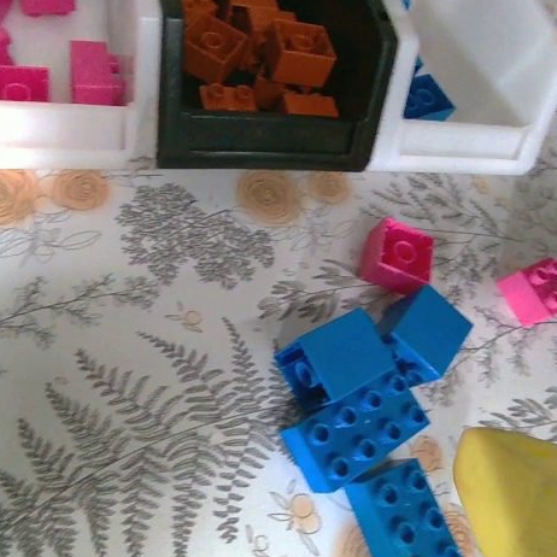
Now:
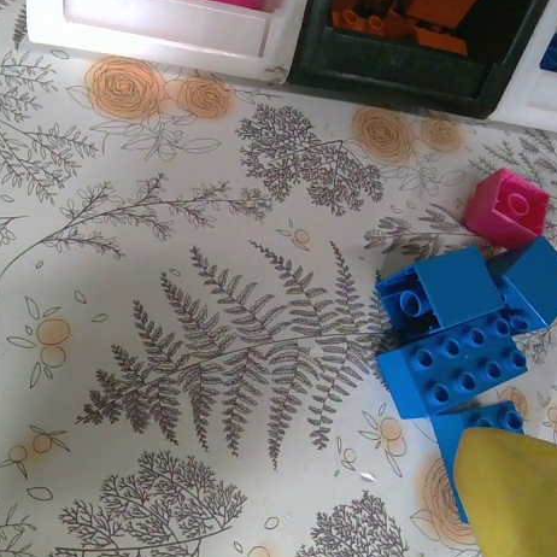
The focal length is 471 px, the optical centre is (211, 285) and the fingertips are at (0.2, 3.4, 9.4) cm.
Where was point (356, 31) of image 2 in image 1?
[217, 110]
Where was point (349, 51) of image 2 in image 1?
[212, 130]
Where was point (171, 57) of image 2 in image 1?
[32, 161]
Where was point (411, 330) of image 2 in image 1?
[313, 399]
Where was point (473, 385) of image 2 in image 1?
[374, 451]
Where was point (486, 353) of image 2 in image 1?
[386, 413]
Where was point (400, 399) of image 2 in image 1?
[309, 473]
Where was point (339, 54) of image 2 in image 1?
[202, 135]
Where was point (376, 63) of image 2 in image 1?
[243, 137]
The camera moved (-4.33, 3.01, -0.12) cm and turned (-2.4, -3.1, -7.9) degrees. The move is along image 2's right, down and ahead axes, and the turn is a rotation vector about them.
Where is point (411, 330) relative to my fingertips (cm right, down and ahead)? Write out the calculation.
Same point in image 1: (313, 399)
Lens distortion: small
Corrected for the turn = (313, 399) rotated by (2.4, 3.1, 7.9) degrees = (323, 394)
Disparity in x = 323 − 411 = -88 px
Pixels from centre = 323 − 211 = 112 px
Depth = (focal length × move right − pixels from centre × move ahead) ÷ disparity = (471 × (-4.33) − 112 × (-0.12)) ÷ (-88) = (-2039.43 − (-13.44)) ÷ (-88) = -2025.99 ÷ (-88) = 23.0 cm
Right of the camera = (x − centre x) × depth ÷ focal length = (411 − 211) × 23.0 ÷ 471 = 9.8 cm
Down from the camera = (y − centre y) × depth ÷ focal length = (330 − 285) × 23.0 ÷ 471 = 2.2 cm
From the fingertips = (right, down, depth) − fingertips = (9.8, 2.2, 23.0) − (0.2, 3.4, 9.4) = (9.6, -1.2, 13.6) cm
Between the fingers? no
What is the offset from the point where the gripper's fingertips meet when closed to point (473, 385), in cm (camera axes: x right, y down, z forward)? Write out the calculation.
Same point in image 1: (374, 451)
Lens distortion: small
Corrected for the turn = (374, 451) rotated by (2.4, 3.1, 7.9) degrees = (377, 455)
Disparity in x = 377 − 473 = -96 px
Pixels from centre = 377 − 211 = 166 px
Depth = (focal length × move right − pixels from centre × move ahead) ÷ disparity = (471 × (-4.33) − 166 × (-0.12)) ÷ (-96) = (-2039.43 − (-19.92)) ÷ (-96) = -2019.51 ÷ (-96) = 21.0 cm
Right of the camera = (x − centre x) × depth ÷ focal length = (473 − 211) × 21.0 ÷ 471 = 11.7 cm
Down from the camera = (y − centre y) × depth ÷ focal length = (385 − 285) × 21.0 ÷ 471 = 4.5 cm
From the fingertips = (right, down, depth) − fingertips = (11.7, 4.5, 21.0) − (0.2, 3.4, 9.4) = (11.5, 1.1, 11.6) cm
Between the fingers? no
